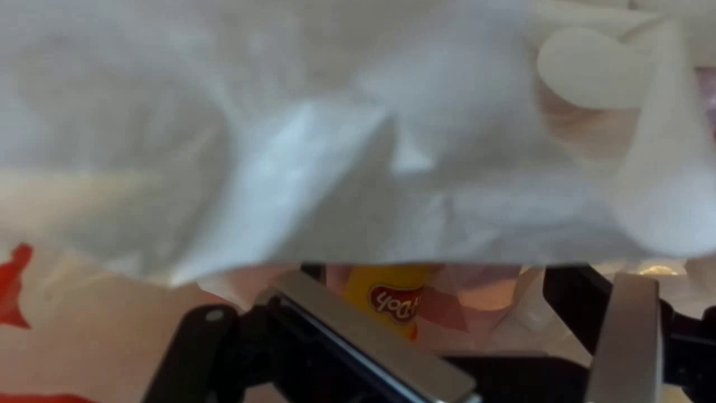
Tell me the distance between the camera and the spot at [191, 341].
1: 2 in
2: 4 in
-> 2
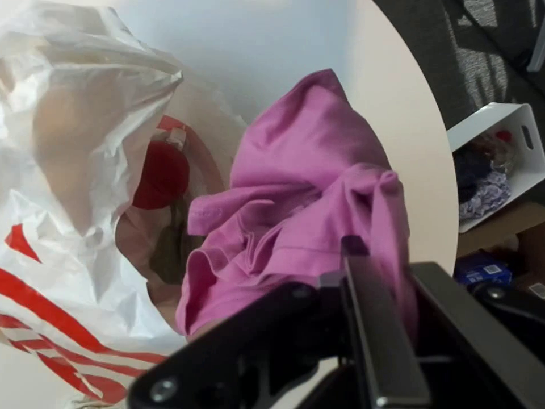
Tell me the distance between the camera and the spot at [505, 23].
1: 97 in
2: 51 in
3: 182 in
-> 2
